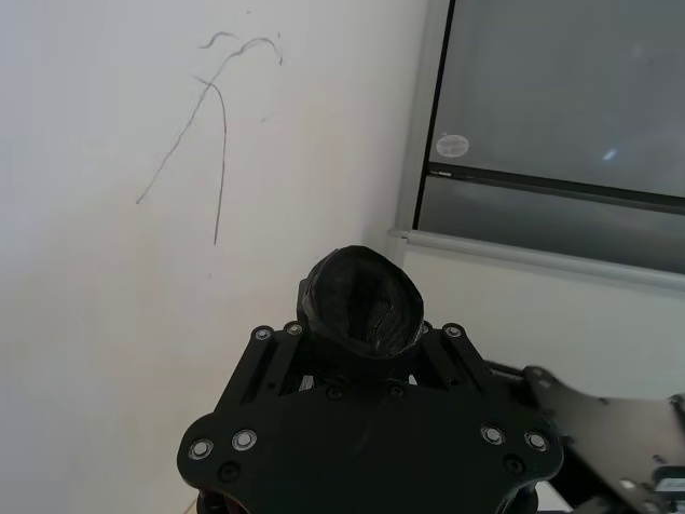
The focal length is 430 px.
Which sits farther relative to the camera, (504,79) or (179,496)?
(504,79)

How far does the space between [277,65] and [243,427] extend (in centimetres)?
28.3

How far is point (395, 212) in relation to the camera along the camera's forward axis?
1.17 metres

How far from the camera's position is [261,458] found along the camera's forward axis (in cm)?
11.2

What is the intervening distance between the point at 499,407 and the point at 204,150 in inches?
8.69

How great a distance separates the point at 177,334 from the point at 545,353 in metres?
0.68

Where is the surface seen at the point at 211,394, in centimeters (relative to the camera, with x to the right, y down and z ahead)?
(-10.5, 11.1, 34.5)

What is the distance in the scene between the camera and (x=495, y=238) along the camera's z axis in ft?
3.84

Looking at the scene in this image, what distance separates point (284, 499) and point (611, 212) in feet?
4.00

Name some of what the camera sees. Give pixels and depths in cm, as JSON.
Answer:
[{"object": "grey framed panel", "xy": [558, 105], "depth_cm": 102.6}]

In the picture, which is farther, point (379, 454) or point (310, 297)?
point (310, 297)

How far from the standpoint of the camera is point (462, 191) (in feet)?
3.79

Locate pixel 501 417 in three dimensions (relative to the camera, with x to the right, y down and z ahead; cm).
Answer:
(4.3, 4.4, 11.6)

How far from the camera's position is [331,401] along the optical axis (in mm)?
127

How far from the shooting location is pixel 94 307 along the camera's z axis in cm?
20.8

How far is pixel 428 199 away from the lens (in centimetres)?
118.1

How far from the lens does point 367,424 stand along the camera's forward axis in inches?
4.68

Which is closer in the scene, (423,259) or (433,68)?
(423,259)
